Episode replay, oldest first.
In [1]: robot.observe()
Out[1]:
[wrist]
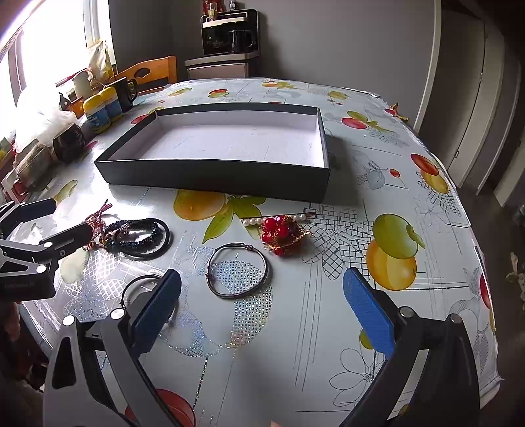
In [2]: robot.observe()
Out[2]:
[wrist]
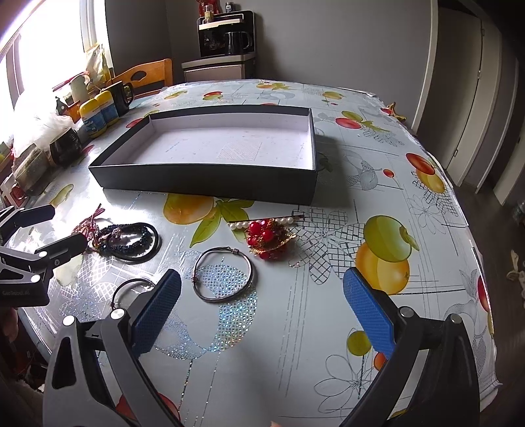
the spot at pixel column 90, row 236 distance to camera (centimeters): 16.7
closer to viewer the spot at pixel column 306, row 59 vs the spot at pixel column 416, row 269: spot at pixel column 416, row 269
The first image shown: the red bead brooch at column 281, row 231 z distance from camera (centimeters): 15.0
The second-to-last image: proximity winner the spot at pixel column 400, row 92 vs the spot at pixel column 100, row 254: spot at pixel column 100, row 254
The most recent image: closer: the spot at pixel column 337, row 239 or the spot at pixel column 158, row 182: spot at pixel column 337, row 239
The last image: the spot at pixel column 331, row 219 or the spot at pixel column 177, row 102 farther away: spot at pixel column 177, row 102
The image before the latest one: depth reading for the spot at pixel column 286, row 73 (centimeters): 115.8
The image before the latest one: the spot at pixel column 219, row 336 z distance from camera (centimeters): 11.6
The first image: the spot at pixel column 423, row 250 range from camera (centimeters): 15.0
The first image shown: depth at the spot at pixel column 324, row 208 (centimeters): 18.8
